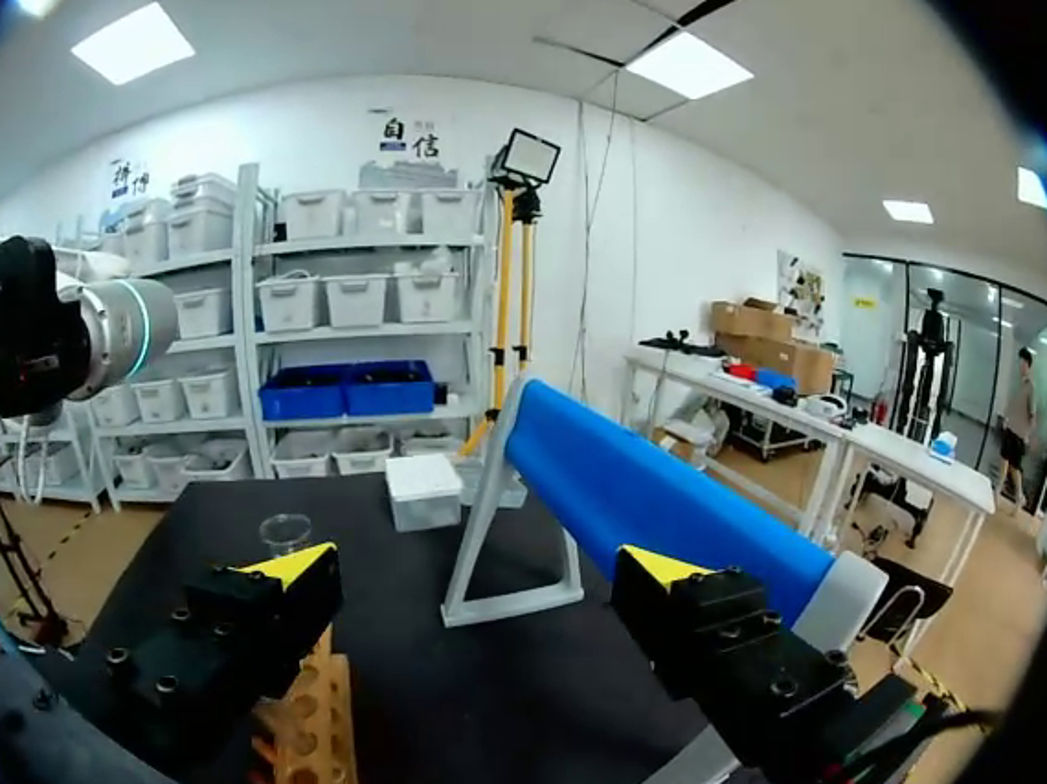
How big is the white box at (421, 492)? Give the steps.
True size ≈ 10.7 cm
Opposite edges: (389, 497), (461, 486)
Size in pixels = √((461 - 389)² + (497 - 486)²) = 73 px
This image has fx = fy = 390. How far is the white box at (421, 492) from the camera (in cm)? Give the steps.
Distance = focal length × true size / size in pixels = 390 × 10.7 / 73 = 57.2 cm
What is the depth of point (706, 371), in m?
1.82
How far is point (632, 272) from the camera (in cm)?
254.3
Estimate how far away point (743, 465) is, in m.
2.46
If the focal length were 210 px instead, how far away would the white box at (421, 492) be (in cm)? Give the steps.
Distance = focal length × true size / size in pixels = 210 × 10.7 / 73 = 30.8 cm
